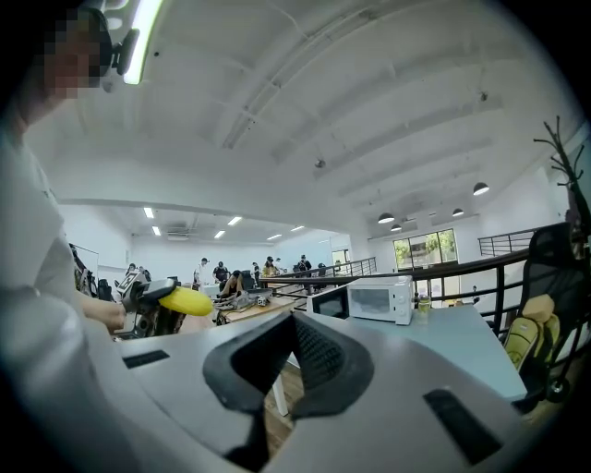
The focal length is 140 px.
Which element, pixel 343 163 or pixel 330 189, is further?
pixel 330 189

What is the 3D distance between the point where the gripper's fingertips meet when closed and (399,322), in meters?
0.895

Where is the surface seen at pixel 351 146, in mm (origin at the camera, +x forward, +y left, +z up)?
(2885, -1346, 2271)

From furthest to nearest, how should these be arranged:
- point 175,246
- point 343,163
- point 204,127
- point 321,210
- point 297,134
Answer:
point 175,246
point 321,210
point 343,163
point 297,134
point 204,127

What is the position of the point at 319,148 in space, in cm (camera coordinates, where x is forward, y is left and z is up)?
(287.7, -54.0, 213.0)

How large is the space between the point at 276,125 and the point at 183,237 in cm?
588.7

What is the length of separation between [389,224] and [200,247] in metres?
9.252

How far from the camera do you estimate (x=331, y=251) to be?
5.809 meters

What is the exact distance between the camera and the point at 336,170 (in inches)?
146.79

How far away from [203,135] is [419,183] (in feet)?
21.720

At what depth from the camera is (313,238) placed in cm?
613.6

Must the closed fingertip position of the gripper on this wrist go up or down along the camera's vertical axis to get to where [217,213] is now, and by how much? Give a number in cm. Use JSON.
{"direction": "up", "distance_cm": 49.2}

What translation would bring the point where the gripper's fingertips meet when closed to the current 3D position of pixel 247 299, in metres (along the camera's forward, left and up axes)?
(1.433, 0.571, -0.656)

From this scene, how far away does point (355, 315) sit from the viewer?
2.916 feet

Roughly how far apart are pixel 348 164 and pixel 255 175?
8.503 feet

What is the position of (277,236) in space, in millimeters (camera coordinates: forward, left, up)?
(6409, 843, 188)

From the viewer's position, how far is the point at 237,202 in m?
2.260

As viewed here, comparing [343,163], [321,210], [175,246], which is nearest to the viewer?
[343,163]

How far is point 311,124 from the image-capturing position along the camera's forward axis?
217.2cm

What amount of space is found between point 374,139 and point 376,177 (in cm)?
155.6

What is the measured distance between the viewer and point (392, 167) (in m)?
3.573

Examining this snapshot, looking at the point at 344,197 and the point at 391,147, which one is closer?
the point at 391,147

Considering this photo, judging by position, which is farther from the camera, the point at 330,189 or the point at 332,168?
the point at 330,189

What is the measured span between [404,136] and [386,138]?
41.3 cm

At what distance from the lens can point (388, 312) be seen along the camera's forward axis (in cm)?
74.5

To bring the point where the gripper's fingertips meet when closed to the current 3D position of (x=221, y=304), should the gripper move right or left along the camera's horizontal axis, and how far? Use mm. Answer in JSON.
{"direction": "left", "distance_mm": 845}

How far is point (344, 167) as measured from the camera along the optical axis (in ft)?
11.898
